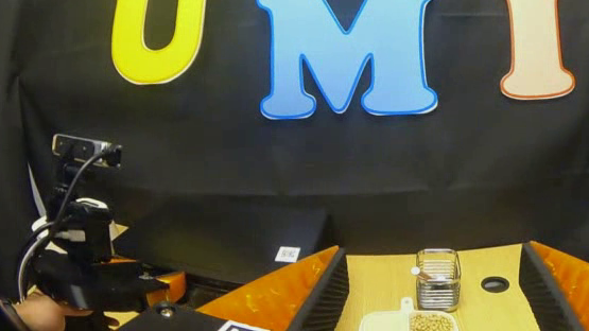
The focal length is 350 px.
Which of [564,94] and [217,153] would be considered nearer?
[564,94]

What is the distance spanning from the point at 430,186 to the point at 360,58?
307 mm

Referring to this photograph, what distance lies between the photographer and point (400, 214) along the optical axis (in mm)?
658

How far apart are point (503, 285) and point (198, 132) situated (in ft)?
2.283

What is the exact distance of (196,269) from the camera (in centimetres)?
44.5

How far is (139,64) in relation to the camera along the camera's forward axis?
70.3cm

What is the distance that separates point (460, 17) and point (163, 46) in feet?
2.030

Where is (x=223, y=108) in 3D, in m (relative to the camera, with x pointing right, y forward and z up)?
(-0.150, 0.679, 0.122)

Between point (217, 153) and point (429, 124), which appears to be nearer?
point (429, 124)

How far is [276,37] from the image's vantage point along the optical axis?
1.955 feet

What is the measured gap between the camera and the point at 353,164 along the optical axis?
64.4 centimetres

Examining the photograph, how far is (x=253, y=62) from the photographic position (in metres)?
0.630

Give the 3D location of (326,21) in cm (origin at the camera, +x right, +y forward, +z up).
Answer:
(4.4, 56.0, 28.9)

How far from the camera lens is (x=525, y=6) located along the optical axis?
17.48 inches

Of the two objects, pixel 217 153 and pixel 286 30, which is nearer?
pixel 286 30

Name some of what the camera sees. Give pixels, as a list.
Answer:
- small glass jar (436, 279)

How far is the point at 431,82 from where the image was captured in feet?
1.797

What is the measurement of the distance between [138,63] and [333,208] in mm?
570
